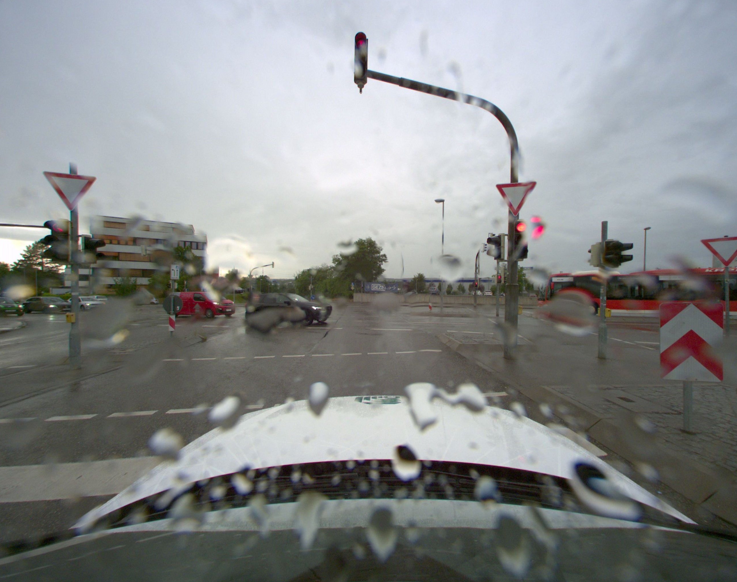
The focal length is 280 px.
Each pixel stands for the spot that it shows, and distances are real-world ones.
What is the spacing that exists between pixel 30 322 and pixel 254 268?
26264mm

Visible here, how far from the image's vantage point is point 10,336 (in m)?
11.4

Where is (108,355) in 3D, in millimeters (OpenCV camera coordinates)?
(-6132, 1509, 6694)

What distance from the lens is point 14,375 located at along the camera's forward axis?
5.59 m

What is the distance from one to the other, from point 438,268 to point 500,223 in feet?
44.5

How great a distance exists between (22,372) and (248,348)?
4.27 meters

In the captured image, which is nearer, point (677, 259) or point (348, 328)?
point (677, 259)

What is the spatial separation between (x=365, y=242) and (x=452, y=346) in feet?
145

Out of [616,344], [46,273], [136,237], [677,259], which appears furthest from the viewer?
[46,273]

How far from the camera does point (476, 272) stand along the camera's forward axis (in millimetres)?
30848

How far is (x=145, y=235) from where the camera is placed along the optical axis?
57894mm

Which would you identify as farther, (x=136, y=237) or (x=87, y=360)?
(x=136, y=237)

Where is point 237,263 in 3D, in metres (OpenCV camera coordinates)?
(-18.18, -3.79, 39.10)

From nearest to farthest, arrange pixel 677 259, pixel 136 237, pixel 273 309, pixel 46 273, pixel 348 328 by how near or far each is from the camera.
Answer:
pixel 677 259, pixel 348 328, pixel 273 309, pixel 136 237, pixel 46 273

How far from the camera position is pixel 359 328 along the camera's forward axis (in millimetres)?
11745

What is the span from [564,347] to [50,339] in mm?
18255

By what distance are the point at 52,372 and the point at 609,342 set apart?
9511 mm

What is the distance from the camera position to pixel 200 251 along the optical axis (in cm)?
6257

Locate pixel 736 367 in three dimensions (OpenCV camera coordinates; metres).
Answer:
(7.82, 1.61, 5.75)

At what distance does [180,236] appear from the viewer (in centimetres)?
6070

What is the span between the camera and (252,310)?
14.5 meters

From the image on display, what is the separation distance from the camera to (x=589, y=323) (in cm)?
305

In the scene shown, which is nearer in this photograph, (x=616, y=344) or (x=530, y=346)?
(x=616, y=344)
